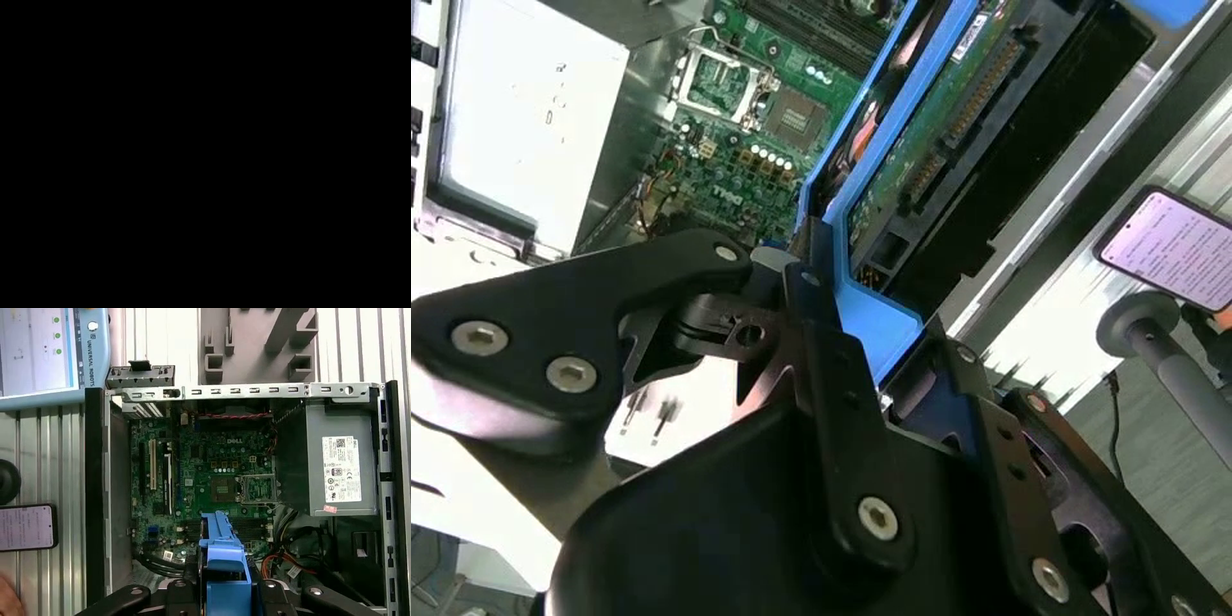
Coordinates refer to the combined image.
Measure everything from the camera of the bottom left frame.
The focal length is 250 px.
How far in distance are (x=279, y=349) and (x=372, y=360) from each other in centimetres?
17.5

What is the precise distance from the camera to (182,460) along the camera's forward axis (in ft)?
1.446

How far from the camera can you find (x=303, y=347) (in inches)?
17.92

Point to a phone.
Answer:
(26, 525)

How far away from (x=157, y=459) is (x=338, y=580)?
0.338 m

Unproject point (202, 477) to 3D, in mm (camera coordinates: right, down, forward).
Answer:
(-5, 22, 439)

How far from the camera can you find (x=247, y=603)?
11.8 cm

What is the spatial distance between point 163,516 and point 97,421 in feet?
0.681

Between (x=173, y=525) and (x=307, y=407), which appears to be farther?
(x=173, y=525)

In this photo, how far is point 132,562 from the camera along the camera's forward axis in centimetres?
44.1

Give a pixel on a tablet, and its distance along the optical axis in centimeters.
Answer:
(45, 346), 43.9 centimeters

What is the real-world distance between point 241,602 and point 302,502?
23.0 cm

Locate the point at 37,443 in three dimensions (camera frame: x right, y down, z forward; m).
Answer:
(-0.307, -0.039, 0.462)

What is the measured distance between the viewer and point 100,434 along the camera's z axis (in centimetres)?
28.8

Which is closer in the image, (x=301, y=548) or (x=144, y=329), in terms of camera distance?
(x=301, y=548)

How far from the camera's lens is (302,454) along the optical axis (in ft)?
1.040

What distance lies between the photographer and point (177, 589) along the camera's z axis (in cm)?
10.4

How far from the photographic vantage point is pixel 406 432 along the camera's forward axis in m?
0.457
